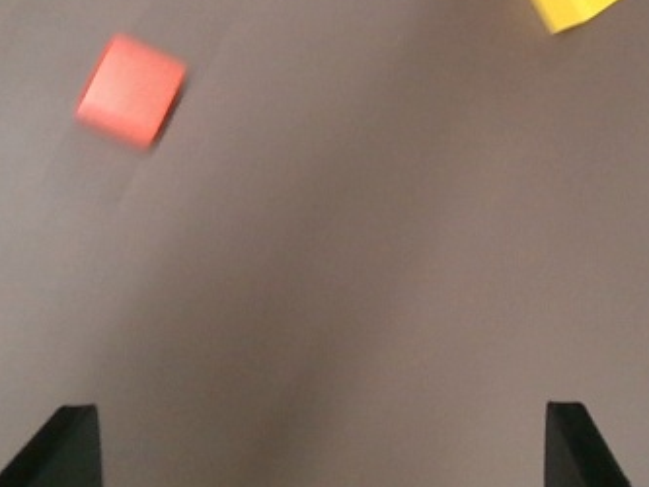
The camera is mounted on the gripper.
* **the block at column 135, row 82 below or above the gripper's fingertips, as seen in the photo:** above
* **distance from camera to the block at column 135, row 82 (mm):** 476
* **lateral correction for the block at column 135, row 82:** left
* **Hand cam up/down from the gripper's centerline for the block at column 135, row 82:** up
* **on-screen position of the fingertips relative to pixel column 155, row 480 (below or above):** above
